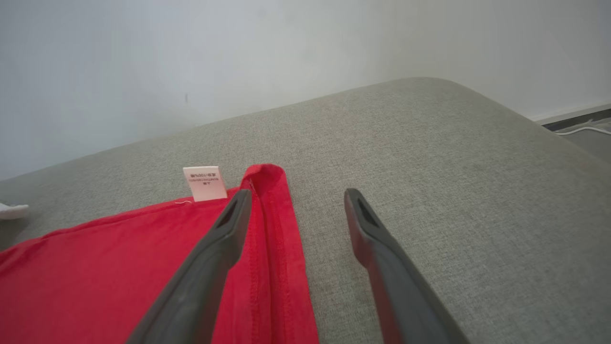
Compare the spot at (535,208) with the spot at (449,164): which one is closer to the camera? Use a full sentence.
Of the two, the spot at (535,208) and the spot at (449,164), the one nearest the camera is the spot at (535,208).
Checking: how far is the spot at (535,208) from the small white tag at (205,183) (cm)? Use a full sentence.
The 3D distance between the spot at (535,208) and the small white tag at (205,183) comes to 23.2 centimetres.
Which object has the greater depth, the spot at (353,280) or the small white tag at (205,183)? Use a full sentence.
When the spot at (353,280) and the small white tag at (205,183) are compared by camera distance, the farther is the small white tag at (205,183).
Estimate how far from the lens the spot at (151,244) is. I need it in cm. Use a full sentence.
Measured from the camera, the spot at (151,244) is 16.2 centimetres away.
quick q: the spot at (217,79) under 20 centimetres from the cam? (yes/no)
no
